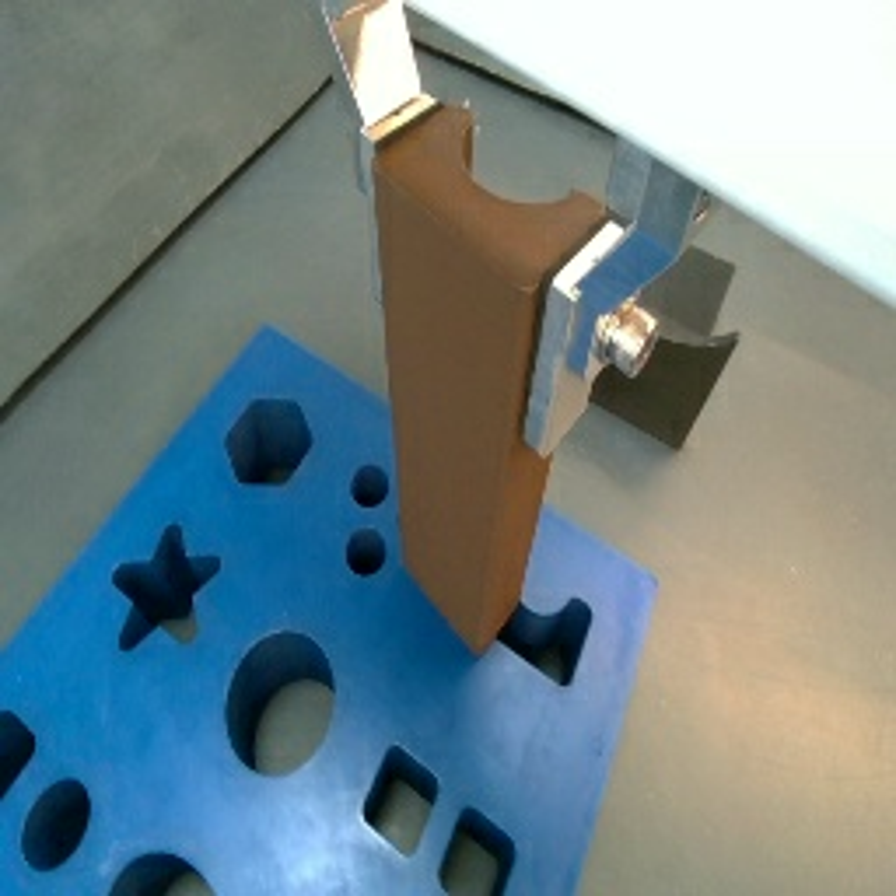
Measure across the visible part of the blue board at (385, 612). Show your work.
Actual size ≈ 25.6 cm
Opposite edges: (40, 612), (649, 612)
Apparent size = 649 − 40 = 609 px
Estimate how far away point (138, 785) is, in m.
0.20
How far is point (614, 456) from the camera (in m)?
0.33
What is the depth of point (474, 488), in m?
0.16
